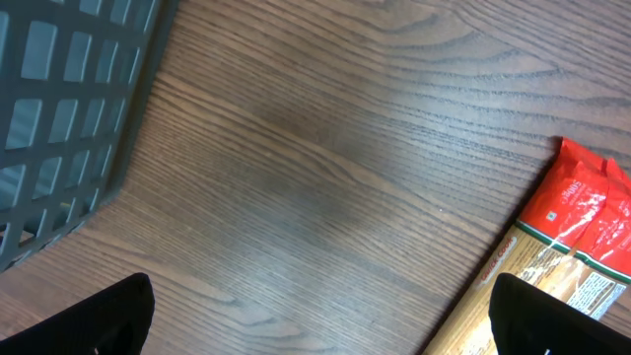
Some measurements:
1. Is it more than 20 centimeters from the camera to point (x=175, y=286)?
[A] No
[B] Yes
[B] Yes
2. Is it more than 57 centimeters from the camera to point (x=57, y=246)?
[A] Yes
[B] No
[B] No
3. Is it more than 40 centimeters from the camera to point (x=429, y=323)?
[A] Yes
[B] No
[B] No
4. Is it more than 41 centimeters from the camera to point (x=528, y=246)?
[A] No
[B] Yes
[A] No
